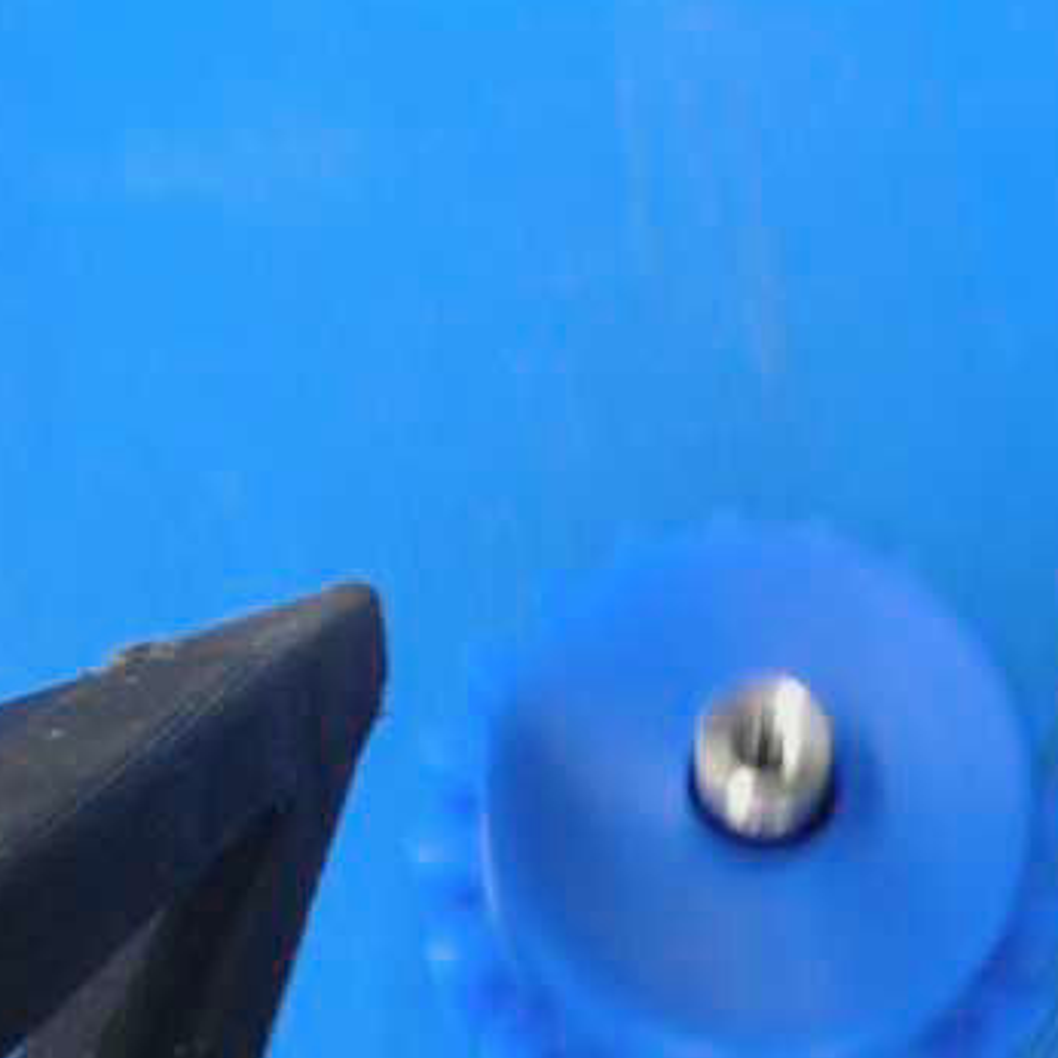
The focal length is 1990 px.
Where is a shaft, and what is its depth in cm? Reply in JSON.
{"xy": [762, 753], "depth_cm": 17.3}
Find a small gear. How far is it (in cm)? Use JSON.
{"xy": [750, 845], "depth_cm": 17.4}
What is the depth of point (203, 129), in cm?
24.9
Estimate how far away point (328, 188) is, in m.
0.247
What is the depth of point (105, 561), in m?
0.226
